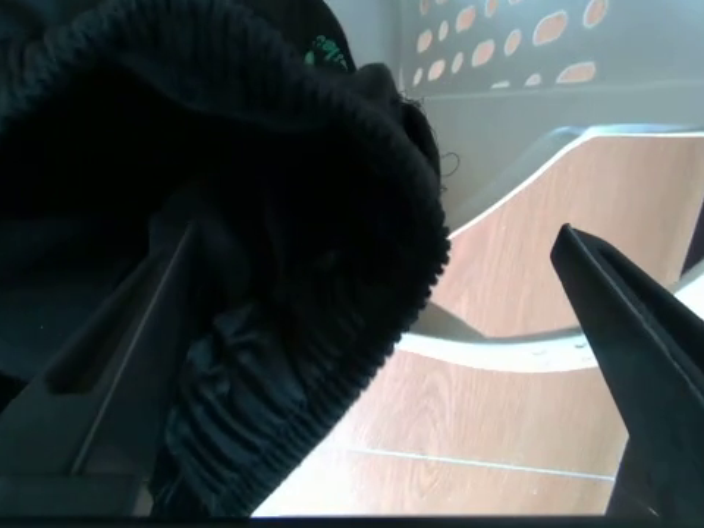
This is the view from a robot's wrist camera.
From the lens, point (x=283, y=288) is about 5.6 in away.
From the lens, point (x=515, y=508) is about 24.6 in away.
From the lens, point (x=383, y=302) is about 5.4 in away.
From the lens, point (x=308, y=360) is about 5.3 in away.
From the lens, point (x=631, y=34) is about 9.0 in away.
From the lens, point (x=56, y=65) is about 4.3 in away.
